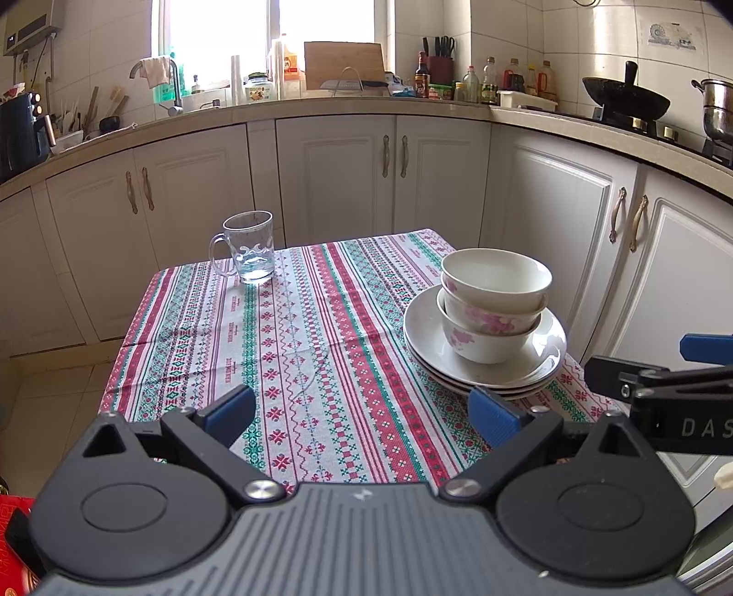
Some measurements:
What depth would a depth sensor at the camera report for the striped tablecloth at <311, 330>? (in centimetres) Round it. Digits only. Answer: 42
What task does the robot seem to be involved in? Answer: Handling or tidying dishes
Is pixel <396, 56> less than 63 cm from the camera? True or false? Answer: false
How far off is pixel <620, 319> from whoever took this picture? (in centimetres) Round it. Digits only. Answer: 70
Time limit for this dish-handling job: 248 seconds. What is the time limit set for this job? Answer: 248 seconds
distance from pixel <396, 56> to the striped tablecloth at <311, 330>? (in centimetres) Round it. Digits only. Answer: 145
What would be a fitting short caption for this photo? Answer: Robot gripper facing a table with dishes
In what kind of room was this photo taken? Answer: A kitchen
